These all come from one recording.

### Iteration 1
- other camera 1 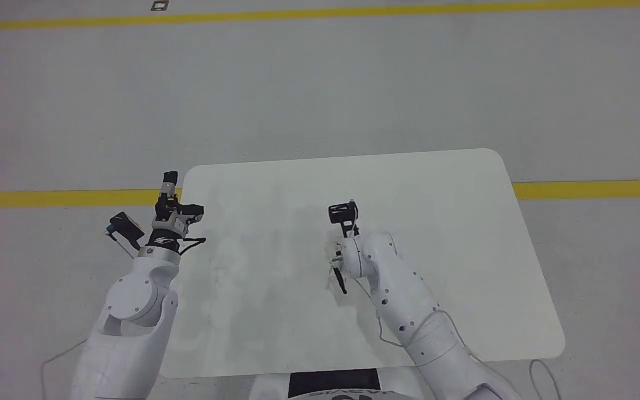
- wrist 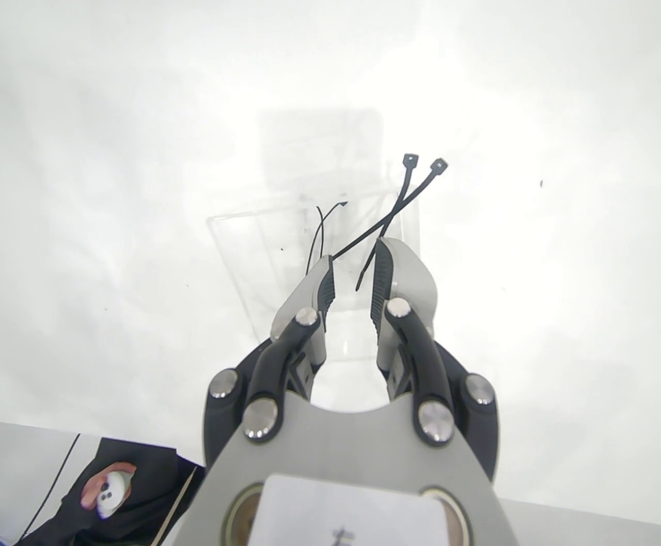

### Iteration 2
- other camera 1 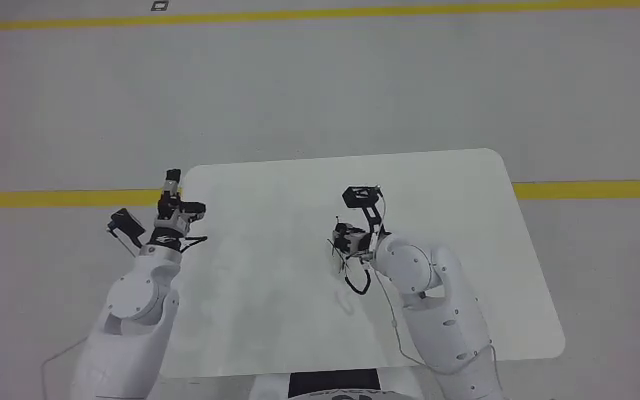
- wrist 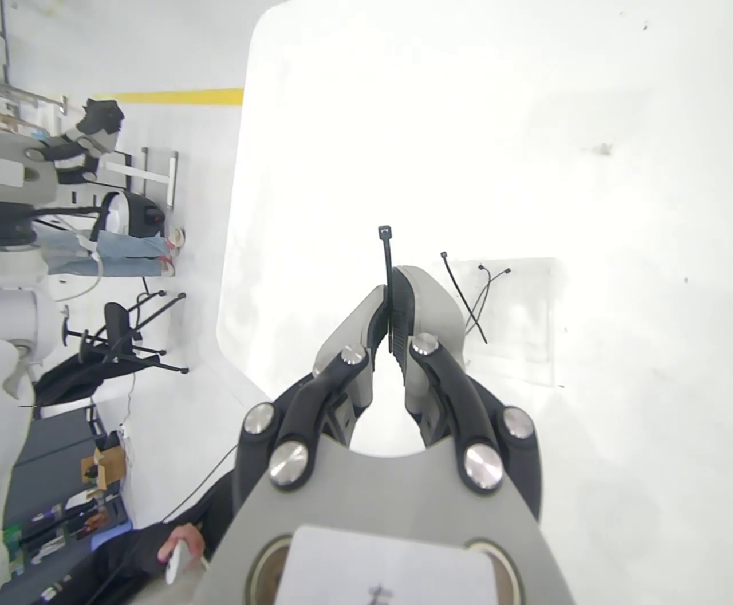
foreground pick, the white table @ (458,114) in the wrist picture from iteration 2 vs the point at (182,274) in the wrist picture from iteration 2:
the white table @ (458,114) in the wrist picture from iteration 2
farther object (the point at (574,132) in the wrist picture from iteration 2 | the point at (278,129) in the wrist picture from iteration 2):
the point at (278,129) in the wrist picture from iteration 2
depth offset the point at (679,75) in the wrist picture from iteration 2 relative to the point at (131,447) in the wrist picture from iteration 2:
-278.5 cm
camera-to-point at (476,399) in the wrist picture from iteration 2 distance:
7.0 cm
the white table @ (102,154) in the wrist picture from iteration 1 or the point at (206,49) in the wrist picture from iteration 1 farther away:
the white table @ (102,154) in the wrist picture from iteration 1
